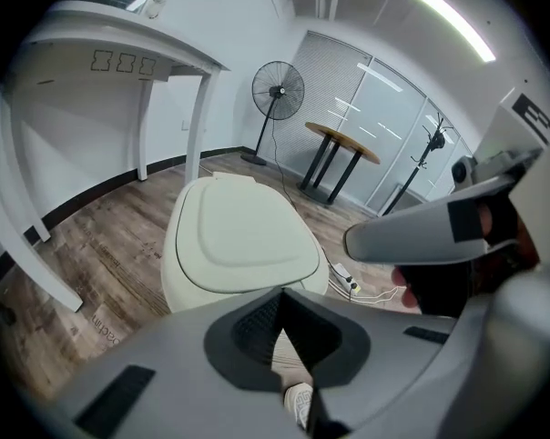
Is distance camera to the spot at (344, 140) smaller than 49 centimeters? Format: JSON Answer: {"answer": false}
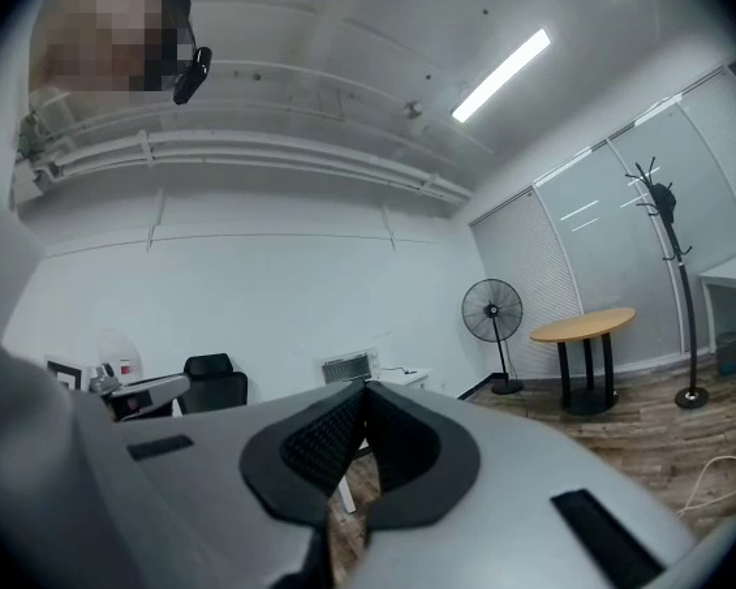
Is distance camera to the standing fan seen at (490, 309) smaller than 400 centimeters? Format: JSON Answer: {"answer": true}
